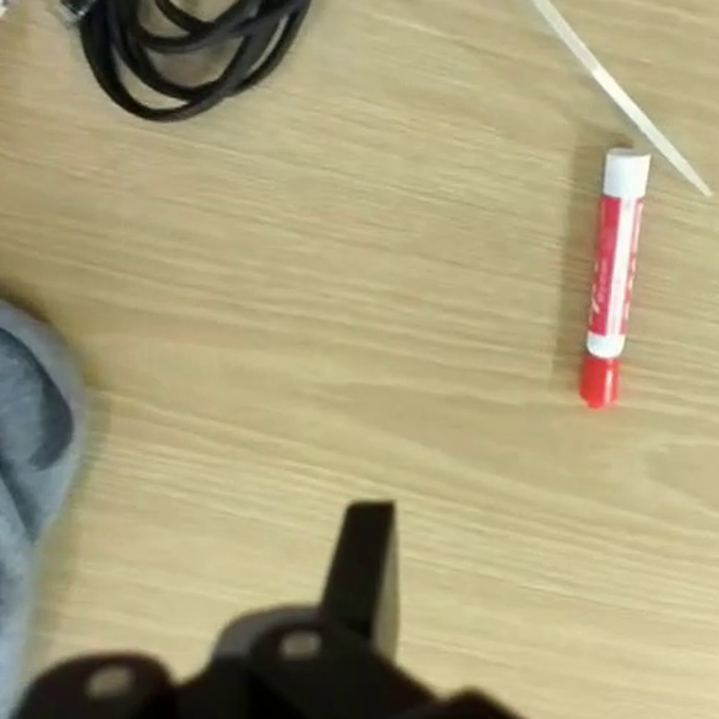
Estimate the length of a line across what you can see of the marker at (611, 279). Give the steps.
Physical span: about 12.0 cm
Edges: (593, 408), (630, 149)
Span in pixels = sqrt((630 - 593)^2 + (408 - 149)^2) = 262 px
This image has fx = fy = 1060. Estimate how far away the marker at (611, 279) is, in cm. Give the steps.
Distance = focal length * physical span / span in pixels = 1060 * 12.0 / 262 = 48.5 cm
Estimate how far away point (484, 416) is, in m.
0.51
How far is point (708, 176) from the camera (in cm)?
47.1
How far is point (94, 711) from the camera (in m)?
0.10
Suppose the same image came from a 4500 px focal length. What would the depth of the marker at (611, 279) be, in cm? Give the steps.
Distance = focal length * physical span / span in pixels = 4500 * 12.0 / 262 = 206.1 cm
